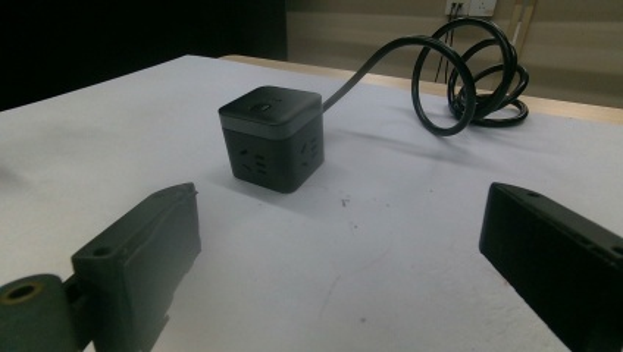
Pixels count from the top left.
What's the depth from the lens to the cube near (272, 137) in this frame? 20.8 cm
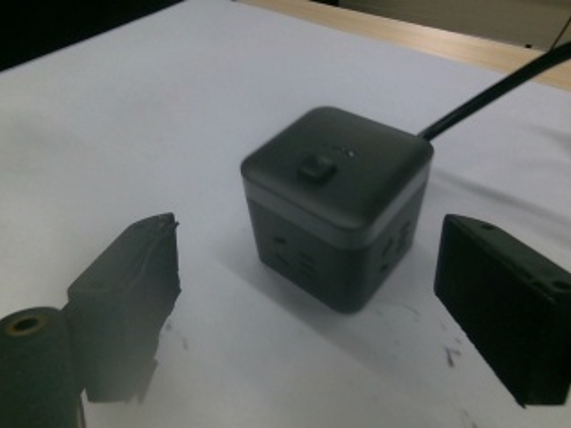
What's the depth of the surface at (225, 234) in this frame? 20.5 cm
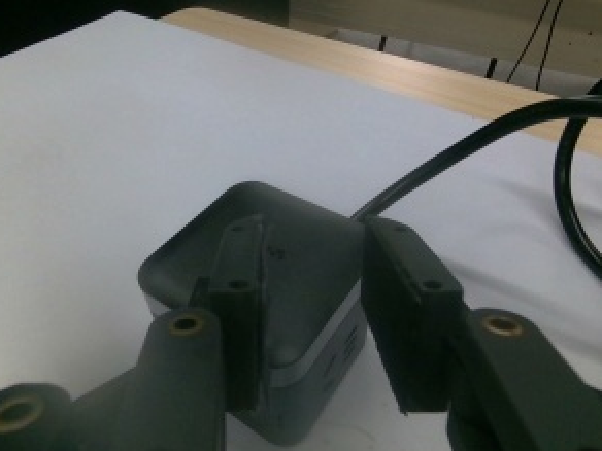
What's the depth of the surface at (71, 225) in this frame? 23.3 cm
